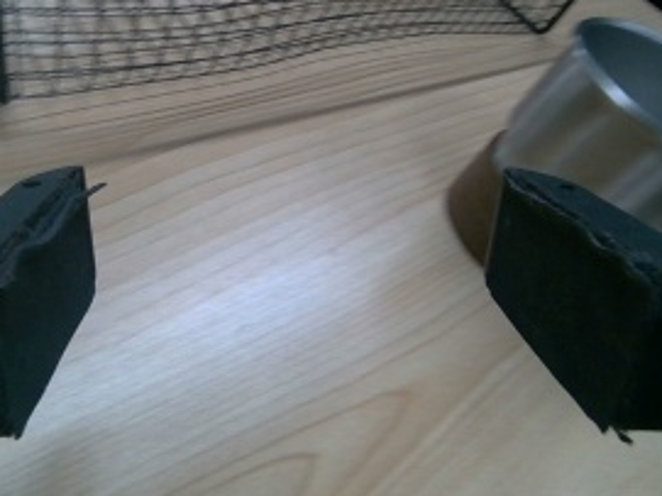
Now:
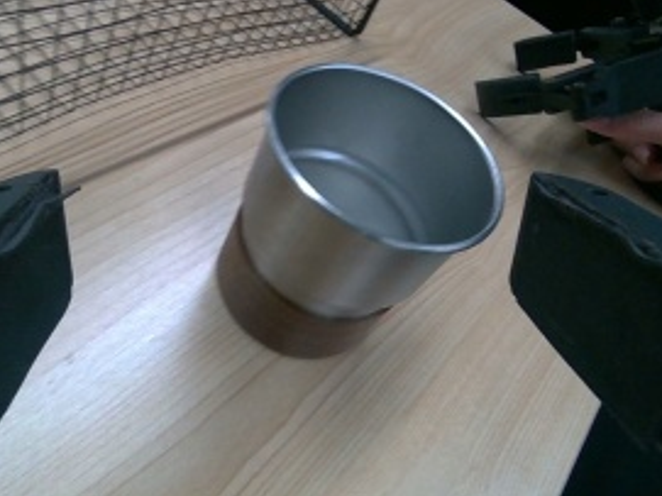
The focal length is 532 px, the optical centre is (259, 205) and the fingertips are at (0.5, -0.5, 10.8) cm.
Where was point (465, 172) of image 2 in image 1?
out of view
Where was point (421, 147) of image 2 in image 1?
out of view
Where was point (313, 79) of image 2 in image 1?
[602, 31]
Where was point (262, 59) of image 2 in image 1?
[461, 40]
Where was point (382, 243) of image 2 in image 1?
out of view
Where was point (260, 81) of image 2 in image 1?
[462, 58]
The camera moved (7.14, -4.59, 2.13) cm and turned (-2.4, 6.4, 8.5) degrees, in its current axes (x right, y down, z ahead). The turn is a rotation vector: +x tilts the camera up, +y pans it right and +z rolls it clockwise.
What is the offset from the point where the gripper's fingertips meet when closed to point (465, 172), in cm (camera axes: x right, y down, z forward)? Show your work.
In image 1: out of view, so can't triangulate
Depth by eye ≈ 18.4 cm
Right of the camera = (x − centre x) × depth / focal length = (465 − 259) × 18.4 / 532 = 7.1 cm
Down from the camera = (y − centre y) × depth / focal length = (172 − 205) × 18.4 / 532 = -1.1 cm
From the fingertips = (right, down, depth) − fingertips = (7.1, -1.1, 18.4) − (0.5, -0.5, 10.8) = (6.6, -0.6, 7.6) cm
Between the fingers? no
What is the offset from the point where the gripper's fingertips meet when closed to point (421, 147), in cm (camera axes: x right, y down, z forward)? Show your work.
In image 1: out of view, so can't triangulate
Depth by eye ≈ 19.8 cm
Right of the camera = (x − centre x) × depth / focal length = (421 − 259) × 19.8 / 532 = 6.0 cm
Down from the camera = (y − centre y) × depth / focal length = (147 − 205) × 19.8 / 532 = -2.2 cm
From the fingertips = (right, down, depth) − fingertips = (6.0, -2.2, 19.8) − (0.5, -0.5, 10.8) = (5.5, -1.7, 9.0) cm
Between the fingers? no
